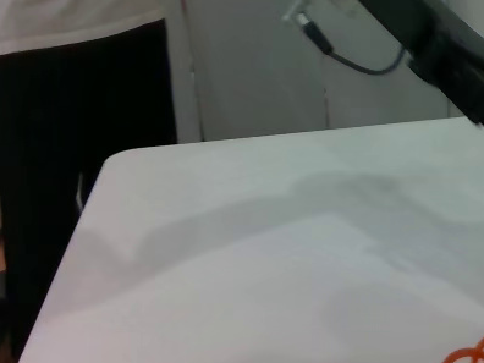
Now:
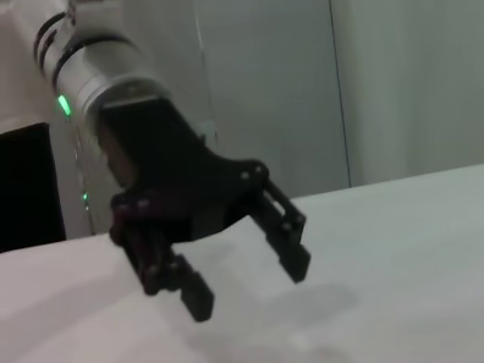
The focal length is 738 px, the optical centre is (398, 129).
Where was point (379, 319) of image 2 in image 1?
[481, 247]
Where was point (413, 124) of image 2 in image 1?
out of view
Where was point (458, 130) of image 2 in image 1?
out of view
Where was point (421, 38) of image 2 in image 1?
out of view
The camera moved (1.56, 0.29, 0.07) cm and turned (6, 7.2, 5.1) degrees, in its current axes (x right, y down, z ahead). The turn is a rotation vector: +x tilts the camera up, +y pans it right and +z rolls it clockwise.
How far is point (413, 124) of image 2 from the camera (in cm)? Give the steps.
Match in image 1: out of view, so can't triangulate
Estimated depth ≈ 133.4 cm
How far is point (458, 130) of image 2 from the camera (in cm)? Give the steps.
Match in image 1: out of view, so can't triangulate
Estimated depth ≈ 113.7 cm
